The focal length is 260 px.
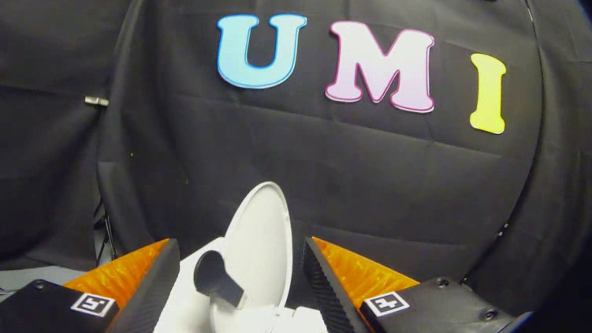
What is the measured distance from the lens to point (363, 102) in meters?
0.736

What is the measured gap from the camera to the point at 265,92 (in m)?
0.781

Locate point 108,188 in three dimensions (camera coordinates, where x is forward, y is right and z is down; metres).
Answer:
(0.856, -0.756, 0.130)

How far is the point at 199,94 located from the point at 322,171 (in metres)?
0.512

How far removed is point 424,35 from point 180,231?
1.194 m

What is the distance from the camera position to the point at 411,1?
2.180 ft

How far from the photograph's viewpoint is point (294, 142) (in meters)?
0.782

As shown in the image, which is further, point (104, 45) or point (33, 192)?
point (104, 45)

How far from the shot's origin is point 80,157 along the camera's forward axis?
798 millimetres

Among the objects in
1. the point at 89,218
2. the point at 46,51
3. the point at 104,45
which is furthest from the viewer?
the point at 89,218

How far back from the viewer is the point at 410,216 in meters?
0.750

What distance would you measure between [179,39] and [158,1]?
327mm

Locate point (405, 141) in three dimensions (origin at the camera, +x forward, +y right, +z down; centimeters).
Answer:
(72.8, 33.3, -7.5)

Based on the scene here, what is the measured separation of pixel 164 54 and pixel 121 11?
41.4 cm

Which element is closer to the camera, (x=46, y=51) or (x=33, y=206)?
(x=46, y=51)

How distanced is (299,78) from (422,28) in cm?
48.2

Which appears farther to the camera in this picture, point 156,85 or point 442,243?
point 156,85

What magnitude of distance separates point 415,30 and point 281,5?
18.69 inches

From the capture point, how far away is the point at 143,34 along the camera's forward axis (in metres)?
0.831

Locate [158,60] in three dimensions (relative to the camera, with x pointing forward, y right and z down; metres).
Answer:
(0.835, -0.536, -0.480)

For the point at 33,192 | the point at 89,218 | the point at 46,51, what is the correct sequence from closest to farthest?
1. the point at 46,51
2. the point at 33,192
3. the point at 89,218

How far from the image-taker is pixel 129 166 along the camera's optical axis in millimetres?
901

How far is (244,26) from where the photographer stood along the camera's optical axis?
76.7 centimetres
